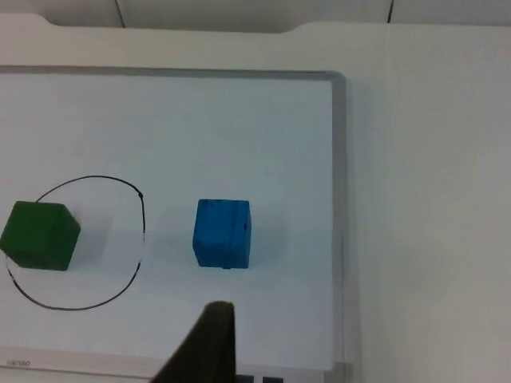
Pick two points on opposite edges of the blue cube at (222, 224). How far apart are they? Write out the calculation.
Real size: about 6.7 cm
Edge pixels: (221, 267), (223, 199)
Size in the image = sqrt((223 - 221)^2 + (267 - 199)^2) = 68 px
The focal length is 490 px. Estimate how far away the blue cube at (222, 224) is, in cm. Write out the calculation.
Depth = focal length * real size / size in the image = 490 * 6.7 / 68 = 48.3 cm
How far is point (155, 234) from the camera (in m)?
0.505
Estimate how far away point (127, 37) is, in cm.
69.5
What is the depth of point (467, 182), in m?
0.520
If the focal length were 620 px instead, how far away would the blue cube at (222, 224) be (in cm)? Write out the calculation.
Depth = focal length * real size / size in the image = 620 * 6.7 / 68 = 61.1 cm
